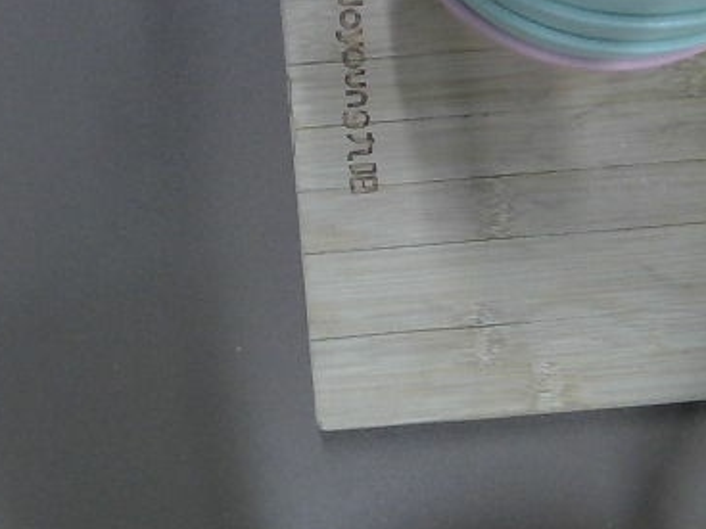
### depth of the spot at pixel 599,326
(in centimetres)
about 31.9 cm

### In the actual world, the spot at pixel 290,351 is how far from the spot at pixel 27,322 in centimetres?
about 9.9 cm

### What's the camera's distance to the spot at pixel 442,209 in centimetres?
about 31.6 cm

### How far does the spot at pixel 290,351 lie from the point of view of this shot in centimetres?
about 33.3 cm

